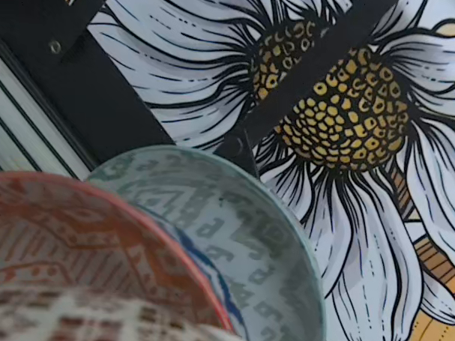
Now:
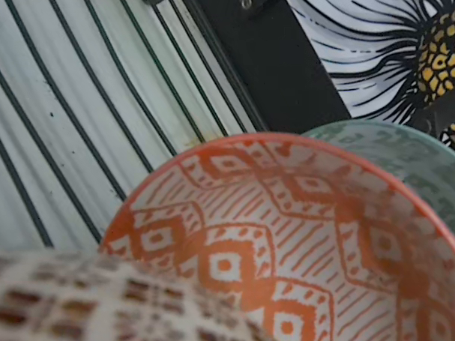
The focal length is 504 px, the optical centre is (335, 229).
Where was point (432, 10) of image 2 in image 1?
[256, 34]
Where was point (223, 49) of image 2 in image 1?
[43, 94]
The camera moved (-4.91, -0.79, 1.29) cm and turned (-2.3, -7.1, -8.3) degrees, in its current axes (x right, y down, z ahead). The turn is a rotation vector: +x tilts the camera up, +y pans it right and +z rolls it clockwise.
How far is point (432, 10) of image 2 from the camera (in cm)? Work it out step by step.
Same point in image 1: (256, 34)
Lens distortion: small, but non-square pixels can throw off triangulation
Estimated depth ≈ 29.2 cm
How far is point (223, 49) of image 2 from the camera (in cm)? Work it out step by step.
Same point in image 1: (43, 94)
Lens distortion: small, but non-square pixels can throw off triangulation
Estimated depth ≈ 26.4 cm
